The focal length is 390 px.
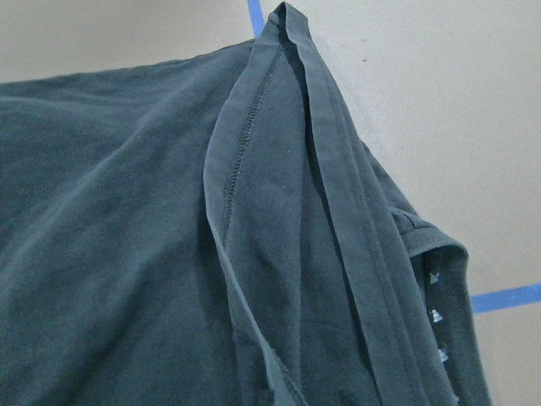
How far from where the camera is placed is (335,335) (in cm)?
19.8

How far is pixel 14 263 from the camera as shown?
203mm

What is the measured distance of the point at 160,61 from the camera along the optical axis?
293 millimetres

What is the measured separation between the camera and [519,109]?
0.282m

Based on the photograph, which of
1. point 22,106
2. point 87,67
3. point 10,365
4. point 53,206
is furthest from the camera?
point 87,67

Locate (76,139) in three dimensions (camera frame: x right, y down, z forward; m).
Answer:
(-0.119, -0.038, 0.238)

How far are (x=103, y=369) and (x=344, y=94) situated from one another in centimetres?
23.1

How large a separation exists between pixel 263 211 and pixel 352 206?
0.052 metres

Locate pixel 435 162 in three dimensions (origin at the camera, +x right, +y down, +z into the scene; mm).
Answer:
(110, -26, 262)

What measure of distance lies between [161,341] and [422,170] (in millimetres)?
191

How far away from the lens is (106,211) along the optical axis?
216 millimetres

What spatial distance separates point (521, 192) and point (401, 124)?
0.089m

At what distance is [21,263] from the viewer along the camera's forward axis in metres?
0.200

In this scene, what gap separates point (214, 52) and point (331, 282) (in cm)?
18.6

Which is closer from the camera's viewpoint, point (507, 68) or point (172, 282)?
point (172, 282)

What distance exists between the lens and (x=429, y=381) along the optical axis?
18.7 cm

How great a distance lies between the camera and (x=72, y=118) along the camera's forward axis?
24.3 centimetres

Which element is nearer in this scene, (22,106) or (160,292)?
(160,292)

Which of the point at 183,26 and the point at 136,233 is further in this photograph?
the point at 183,26

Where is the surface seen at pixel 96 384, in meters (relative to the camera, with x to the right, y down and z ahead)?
(-0.085, 0.089, 0.191)

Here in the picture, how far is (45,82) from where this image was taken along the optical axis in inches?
10.31

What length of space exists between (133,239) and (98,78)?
0.417 ft

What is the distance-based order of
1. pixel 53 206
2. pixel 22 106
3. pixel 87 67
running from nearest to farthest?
pixel 53 206, pixel 22 106, pixel 87 67
